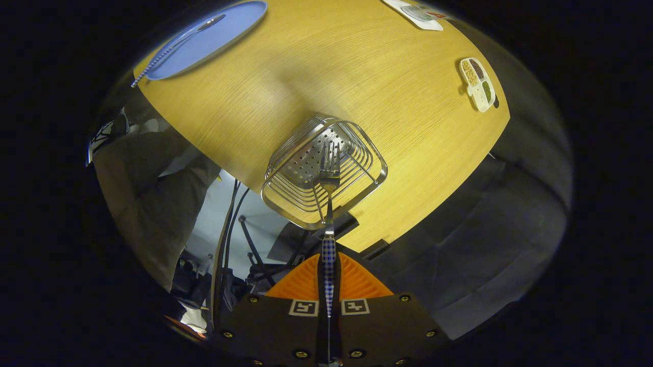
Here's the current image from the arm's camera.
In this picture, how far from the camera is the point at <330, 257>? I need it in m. ~0.126 m
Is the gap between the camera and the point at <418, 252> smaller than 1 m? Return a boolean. true
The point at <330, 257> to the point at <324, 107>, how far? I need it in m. ~0.192 m
